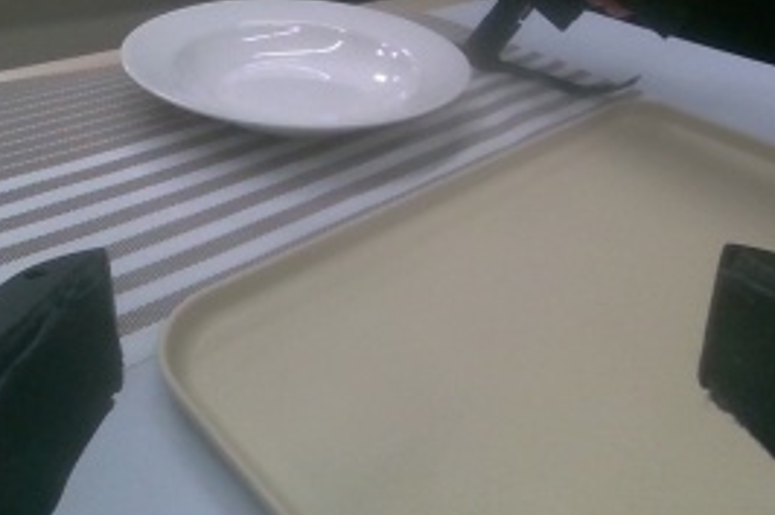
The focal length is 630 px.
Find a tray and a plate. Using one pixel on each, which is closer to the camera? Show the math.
Tray: at (429, 376), depth ≈ 22.9 cm
Plate: at (292, 65), depth ≈ 44.5 cm
Depths: 22.9 < 44.5
Closer: tray
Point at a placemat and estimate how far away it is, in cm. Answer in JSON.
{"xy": [53, 167], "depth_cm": 32.8}
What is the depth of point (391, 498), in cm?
18.8
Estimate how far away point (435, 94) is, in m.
0.37
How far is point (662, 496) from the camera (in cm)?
19.7
